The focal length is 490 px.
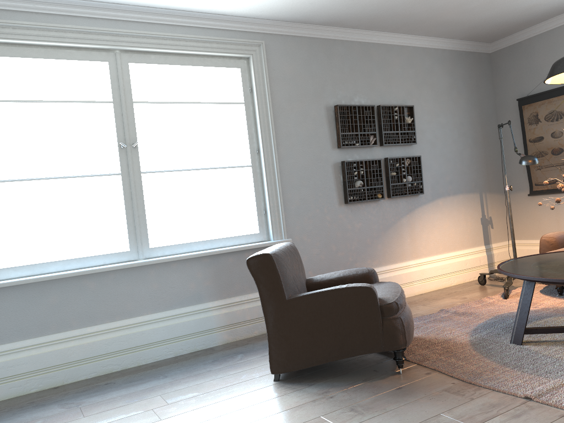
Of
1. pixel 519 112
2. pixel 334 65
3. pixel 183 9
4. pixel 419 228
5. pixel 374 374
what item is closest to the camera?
pixel 374 374

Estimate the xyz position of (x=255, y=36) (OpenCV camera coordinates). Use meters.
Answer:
(-0.23, -1.54, 4.38)

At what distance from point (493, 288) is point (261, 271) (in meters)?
3.07

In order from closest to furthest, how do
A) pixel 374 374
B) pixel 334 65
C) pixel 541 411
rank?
pixel 541 411 → pixel 374 374 → pixel 334 65

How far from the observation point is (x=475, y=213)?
5660mm

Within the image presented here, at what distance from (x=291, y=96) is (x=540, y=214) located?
3.27m

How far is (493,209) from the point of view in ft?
19.1

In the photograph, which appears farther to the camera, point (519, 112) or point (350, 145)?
point (519, 112)

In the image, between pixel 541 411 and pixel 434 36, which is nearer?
pixel 541 411

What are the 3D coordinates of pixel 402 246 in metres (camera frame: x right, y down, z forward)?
(1.25, 0.40, 5.08)

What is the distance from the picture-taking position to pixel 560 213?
5.40 metres

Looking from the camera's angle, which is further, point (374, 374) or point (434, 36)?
point (434, 36)

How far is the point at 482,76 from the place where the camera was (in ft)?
19.2

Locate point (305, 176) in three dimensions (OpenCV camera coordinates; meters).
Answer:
(0.22, -0.30, 4.55)

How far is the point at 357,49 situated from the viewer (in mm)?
4943

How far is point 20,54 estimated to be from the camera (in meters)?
3.47

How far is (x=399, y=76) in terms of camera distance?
205 inches

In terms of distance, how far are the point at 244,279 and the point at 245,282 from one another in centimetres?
3

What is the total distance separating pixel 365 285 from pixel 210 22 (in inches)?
103

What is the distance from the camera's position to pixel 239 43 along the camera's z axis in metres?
4.26

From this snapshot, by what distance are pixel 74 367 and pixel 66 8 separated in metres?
2.59

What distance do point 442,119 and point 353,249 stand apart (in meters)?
1.91

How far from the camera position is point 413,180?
202 inches
